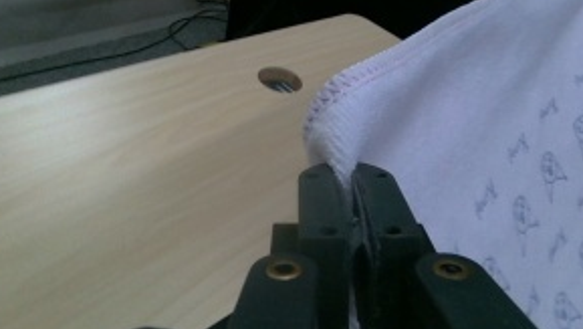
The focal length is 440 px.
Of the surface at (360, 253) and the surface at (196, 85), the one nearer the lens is the surface at (360, 253).
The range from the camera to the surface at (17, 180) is 29.8 cm.
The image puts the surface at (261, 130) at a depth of 40.3 cm.
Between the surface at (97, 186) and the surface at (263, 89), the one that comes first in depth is the surface at (97, 186).
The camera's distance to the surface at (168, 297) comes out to 26.4 cm.
